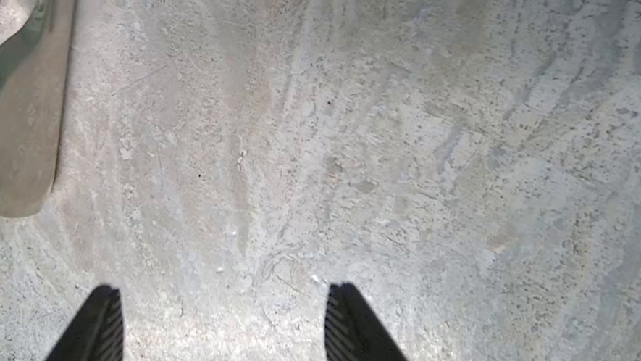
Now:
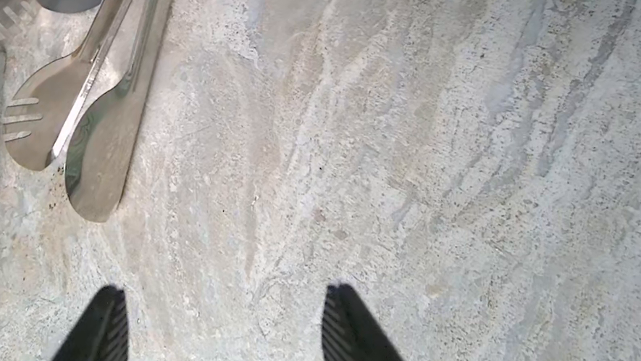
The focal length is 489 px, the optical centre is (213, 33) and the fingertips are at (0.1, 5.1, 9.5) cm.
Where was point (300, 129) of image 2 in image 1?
[295, 53]
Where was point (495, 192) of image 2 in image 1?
[577, 104]
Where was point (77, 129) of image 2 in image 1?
out of view
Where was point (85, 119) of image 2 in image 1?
out of view
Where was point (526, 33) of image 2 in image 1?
out of view
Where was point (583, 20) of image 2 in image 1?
out of view
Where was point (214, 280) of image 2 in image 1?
[197, 266]
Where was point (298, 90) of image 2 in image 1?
[286, 1]
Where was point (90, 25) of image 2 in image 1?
out of view
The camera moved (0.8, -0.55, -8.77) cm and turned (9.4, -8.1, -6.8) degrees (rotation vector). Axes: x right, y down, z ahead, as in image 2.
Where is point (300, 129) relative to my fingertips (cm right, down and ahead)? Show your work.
Match in image 1: (295, 53)
Lens distortion: small
Without the rotation = (295, 53) rotated by (-9.4, 8.1, 6.8) degrees = (363, 151)
Shift in x = 363 - 300 = 63 px
Pixels from centre = 363 - 213 = 150 px
Depth = (focal length * move right - pixels from centre * move ahead) / shift = (489 * 0.8 - 150 * (-8.77)) / 63 = (391.2 - (-1315.5)) / 63 = 1706.7 / 63 = 27.1 cm
Right of the camera: about 4.8 cm
Down from the camera: about 4.9 cm
Offset = (right, down, depth) - fingertips = (4.8, 4.9, 27.1) - (0.1, 5.1, 9.5) = (4.7, -0.2, 17.6) cm
Between the fingers? no
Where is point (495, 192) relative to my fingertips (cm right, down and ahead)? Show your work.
Match in image 1: (577, 104)
Lens distortion: small
Without the rotation = (577, 104) rotated by (-9.4, 8.1, 6.8) degrees = (702, 260)
Shift in x = 702 - 495 = 207 px
Pixels from centre = 702 - 213 = 489 px
Depth = (focal length * move right - pixels from centre * move ahead) / shift = (489 * 0.8 - 489 * (-8.77)) / 207 = (391.2 - (-4288.53)) / 207 = 4679.73 / 207 = 22.6 cm
Right of the camera: about 13.0 cm
Down from the camera: about 6.8 cm
Offset = (right, down, depth) - fingertips = (13.0, 6.8, 22.6) - (0.1, 5.1, 9.5) = (12.9, 1.7, 13.1) cm
Between the fingers? no
